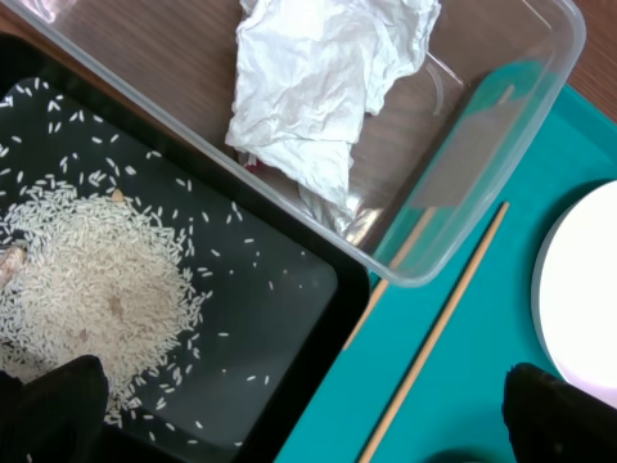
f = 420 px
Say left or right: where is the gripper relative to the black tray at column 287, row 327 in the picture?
right

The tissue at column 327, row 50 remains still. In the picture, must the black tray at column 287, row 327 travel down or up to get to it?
up

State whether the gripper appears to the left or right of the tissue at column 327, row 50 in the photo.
left

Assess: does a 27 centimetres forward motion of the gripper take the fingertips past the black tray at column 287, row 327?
yes

